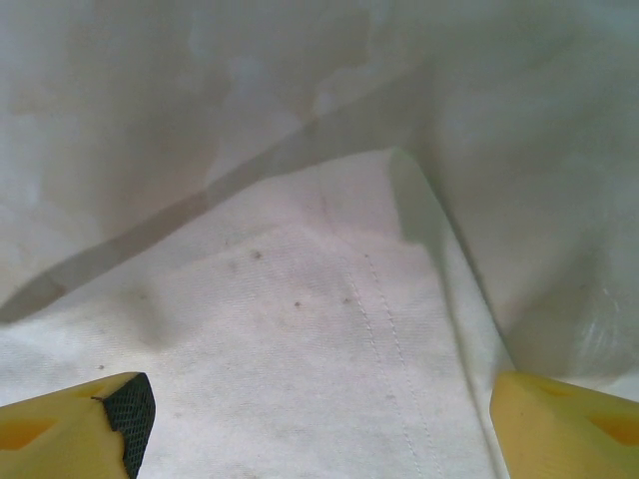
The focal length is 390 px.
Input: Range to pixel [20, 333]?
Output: The depth is 117 mm.
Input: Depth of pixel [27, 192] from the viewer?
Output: I'd say 99 mm.
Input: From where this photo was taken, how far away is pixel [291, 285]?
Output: 95 mm or so.
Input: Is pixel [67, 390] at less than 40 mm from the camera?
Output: No.
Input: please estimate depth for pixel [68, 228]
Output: That's 101 mm.
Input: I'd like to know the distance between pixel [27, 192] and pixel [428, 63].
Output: approx 100 mm
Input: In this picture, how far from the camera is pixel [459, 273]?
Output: That's 87 mm.
